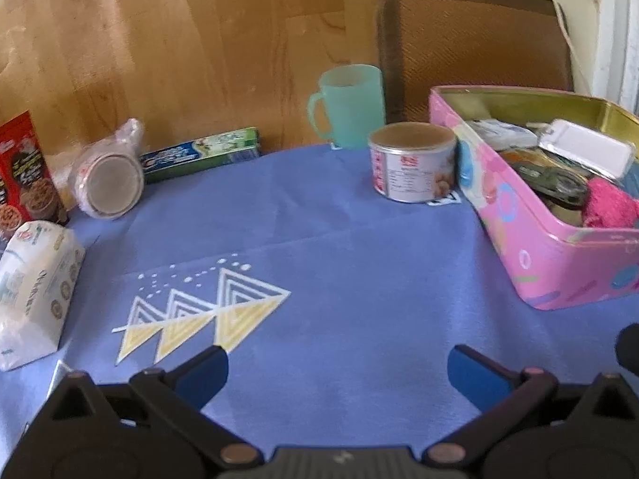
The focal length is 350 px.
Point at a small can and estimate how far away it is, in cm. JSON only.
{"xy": [413, 156], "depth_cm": 27.7}
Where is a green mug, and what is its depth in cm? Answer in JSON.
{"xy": [351, 93], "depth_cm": 37.4}
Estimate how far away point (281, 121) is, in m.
0.470
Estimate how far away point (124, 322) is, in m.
0.228
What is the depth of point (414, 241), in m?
0.262
